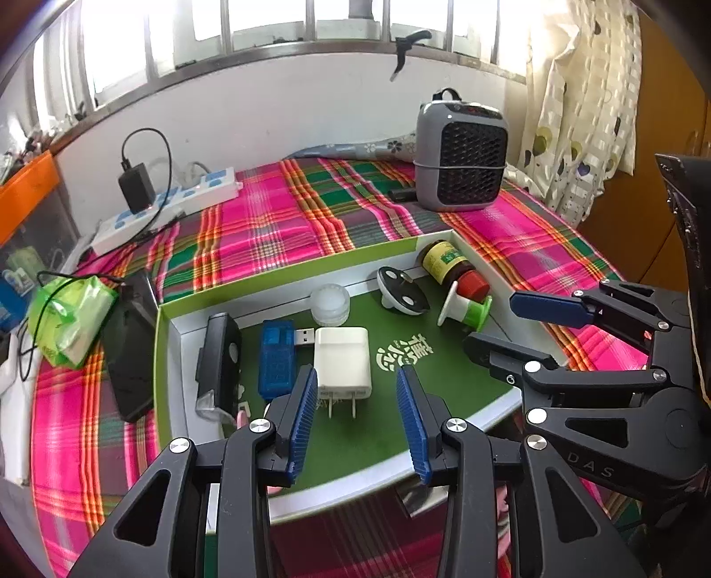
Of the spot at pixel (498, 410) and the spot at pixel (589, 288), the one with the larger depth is the spot at pixel (589, 288).
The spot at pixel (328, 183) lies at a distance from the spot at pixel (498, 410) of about 34 cm.
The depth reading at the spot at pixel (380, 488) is 10 cm.
